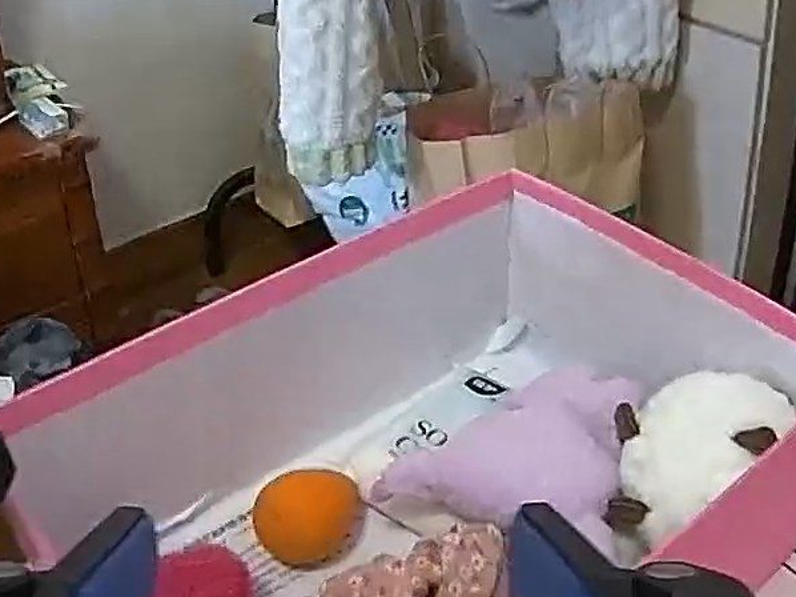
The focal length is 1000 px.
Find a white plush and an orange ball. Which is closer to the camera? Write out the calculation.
White plush: pixel (711, 436), depth ≈ 36.5 cm
Orange ball: pixel (305, 516), depth ≈ 41.8 cm
Depths: 36.5 < 41.8
Answer: white plush
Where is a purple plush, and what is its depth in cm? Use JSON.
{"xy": [525, 449], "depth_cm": 40.5}
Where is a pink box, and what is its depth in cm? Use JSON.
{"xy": [292, 303], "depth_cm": 43.1}
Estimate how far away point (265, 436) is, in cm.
45.9
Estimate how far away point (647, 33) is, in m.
1.261
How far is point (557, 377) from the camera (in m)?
0.440
